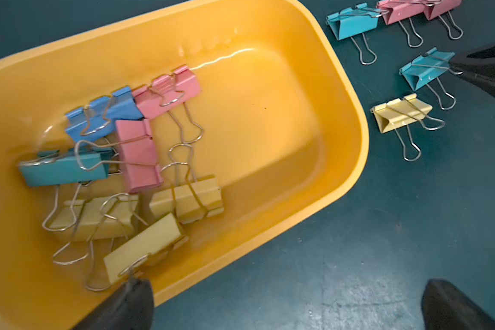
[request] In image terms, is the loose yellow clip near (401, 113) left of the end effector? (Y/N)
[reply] N
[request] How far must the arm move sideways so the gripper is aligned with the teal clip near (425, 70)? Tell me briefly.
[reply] Estimate: 0.137 m to the right.
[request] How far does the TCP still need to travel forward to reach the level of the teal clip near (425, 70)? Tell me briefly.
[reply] That'd be 0.220 m.
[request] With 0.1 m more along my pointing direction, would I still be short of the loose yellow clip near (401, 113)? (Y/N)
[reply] Y
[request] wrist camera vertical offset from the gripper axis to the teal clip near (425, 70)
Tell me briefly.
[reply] Estimate: 0.011 m up.
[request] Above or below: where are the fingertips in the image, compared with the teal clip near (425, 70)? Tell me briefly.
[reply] In the image, the fingertips are below the teal clip near (425, 70).
